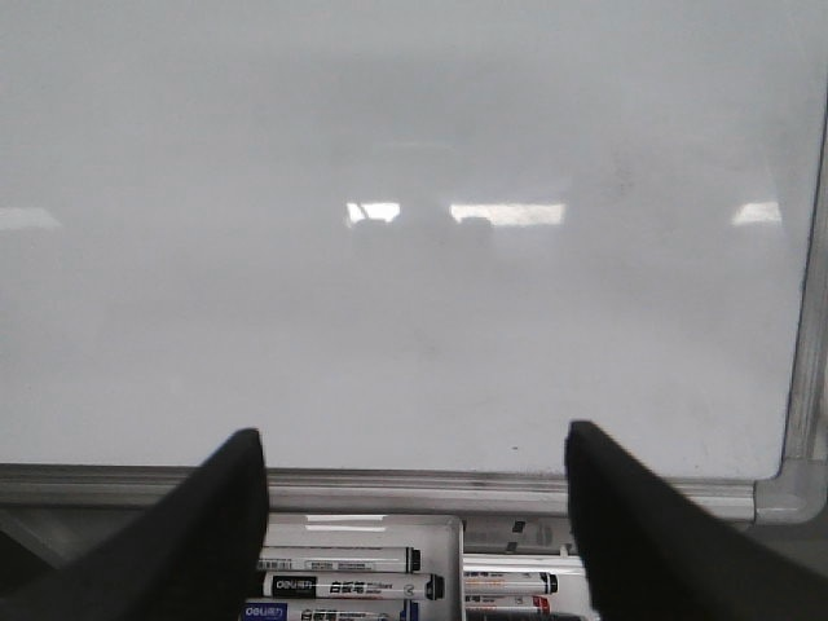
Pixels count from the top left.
You point straight at the whiteboard marker at (x=289, y=556) after moving 8 cm left and 23 cm down.
The z-distance from the camera to the whiteboard marker at (x=289, y=556) is 41 cm.
